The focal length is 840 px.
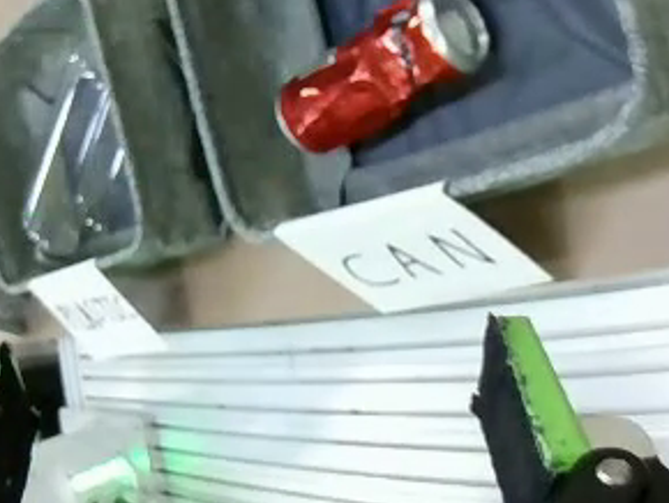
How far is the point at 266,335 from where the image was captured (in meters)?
0.850

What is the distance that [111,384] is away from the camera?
3.565 ft

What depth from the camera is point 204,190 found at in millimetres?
629

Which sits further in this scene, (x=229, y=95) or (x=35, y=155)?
(x=35, y=155)

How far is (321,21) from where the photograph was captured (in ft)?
1.761

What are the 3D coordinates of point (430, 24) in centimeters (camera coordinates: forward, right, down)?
(41.9, 5.0, -11.5)

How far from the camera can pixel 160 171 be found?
597 mm

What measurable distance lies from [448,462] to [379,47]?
15.52 inches

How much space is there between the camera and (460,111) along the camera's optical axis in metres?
0.473

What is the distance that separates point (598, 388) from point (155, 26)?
0.423 meters

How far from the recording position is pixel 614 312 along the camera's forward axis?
572mm

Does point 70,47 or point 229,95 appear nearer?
point 229,95

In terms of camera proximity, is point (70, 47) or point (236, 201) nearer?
point (236, 201)

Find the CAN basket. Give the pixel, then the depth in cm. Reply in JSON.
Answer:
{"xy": [642, 1], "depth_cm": 30.9}

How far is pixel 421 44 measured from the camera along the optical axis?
424 millimetres

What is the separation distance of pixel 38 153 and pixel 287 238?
1.487 feet

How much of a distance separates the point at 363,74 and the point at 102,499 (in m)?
0.764

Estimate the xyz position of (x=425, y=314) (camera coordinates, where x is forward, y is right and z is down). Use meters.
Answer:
(0.700, 0.076, 0.053)
